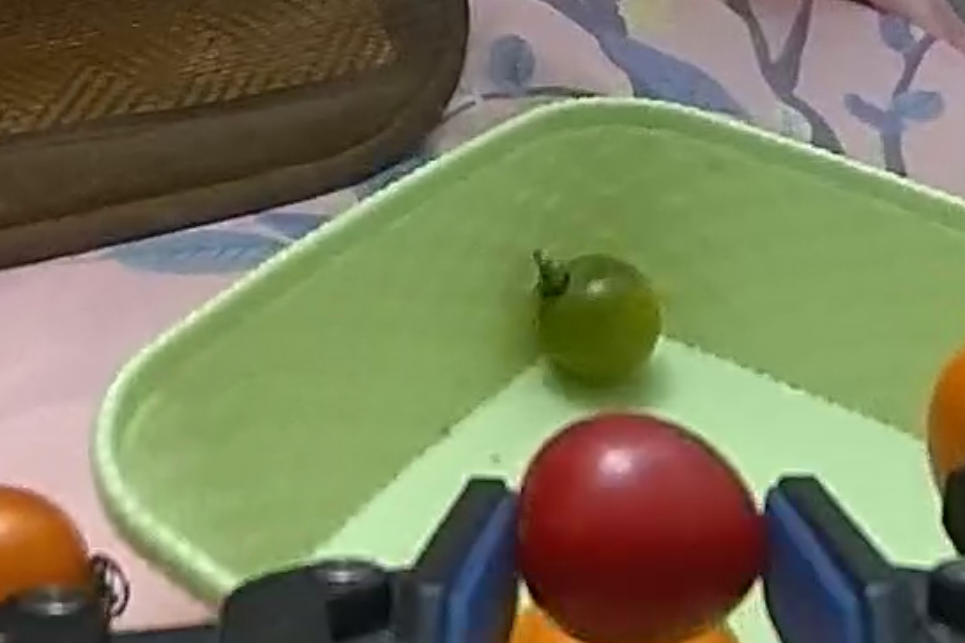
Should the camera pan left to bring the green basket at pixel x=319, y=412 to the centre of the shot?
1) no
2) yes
2)
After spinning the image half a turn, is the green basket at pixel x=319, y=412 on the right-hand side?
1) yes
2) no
1)
